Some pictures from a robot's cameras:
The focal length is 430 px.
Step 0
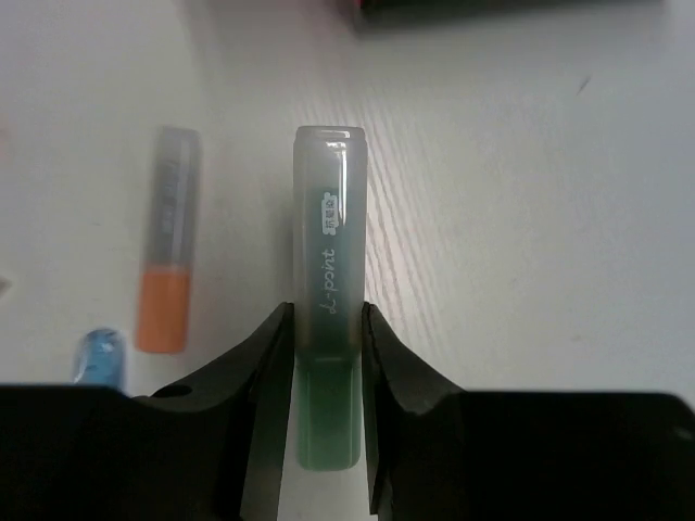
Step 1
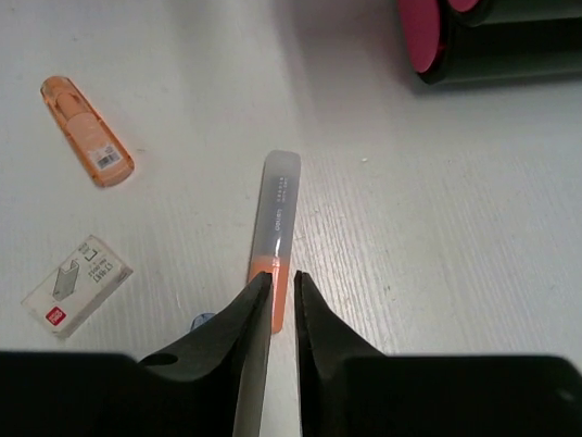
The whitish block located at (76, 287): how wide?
roughly 34 mm
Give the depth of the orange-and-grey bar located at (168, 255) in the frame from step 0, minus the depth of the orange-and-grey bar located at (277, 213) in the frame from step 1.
-67 mm
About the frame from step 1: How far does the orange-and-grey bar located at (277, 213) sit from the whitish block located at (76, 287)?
roughly 129 mm
